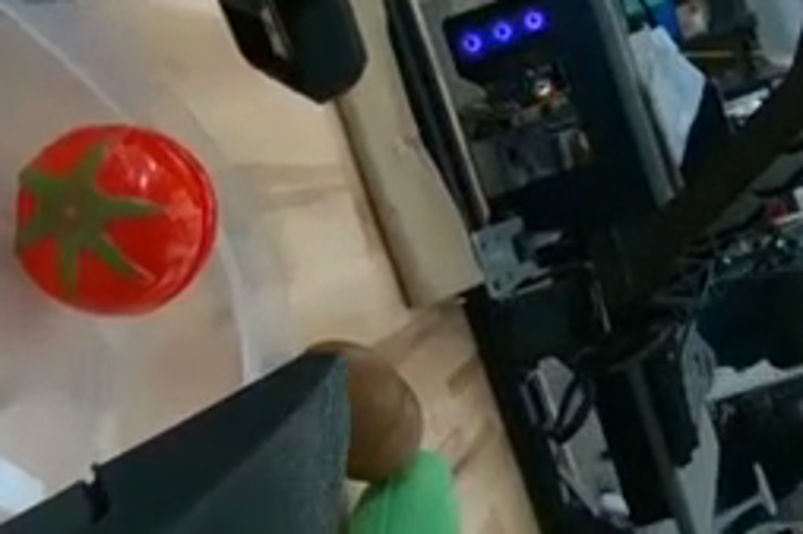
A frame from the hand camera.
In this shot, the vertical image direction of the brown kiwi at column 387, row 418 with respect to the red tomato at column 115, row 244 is down.
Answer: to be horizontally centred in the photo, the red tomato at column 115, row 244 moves right.
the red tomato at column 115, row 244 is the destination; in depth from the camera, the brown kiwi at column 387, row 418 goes closer
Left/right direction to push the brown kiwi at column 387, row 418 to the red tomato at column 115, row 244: left.
